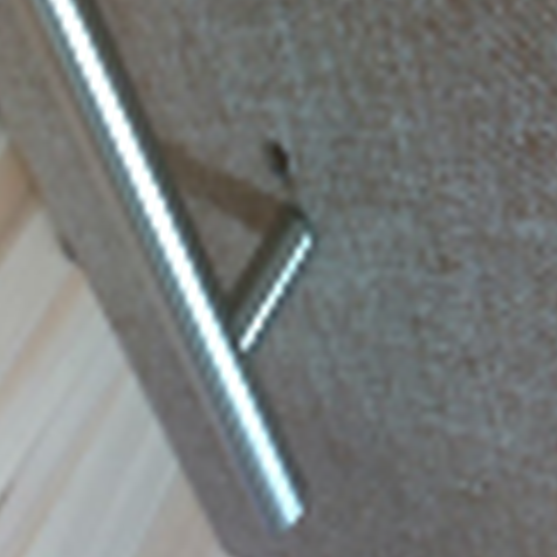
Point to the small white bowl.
I can't tell, because I don't see any small white bowl.
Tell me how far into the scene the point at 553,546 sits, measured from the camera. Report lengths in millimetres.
The point at 553,546 sits about 185 mm away.
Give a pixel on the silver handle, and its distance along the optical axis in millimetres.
134,195, 151 mm
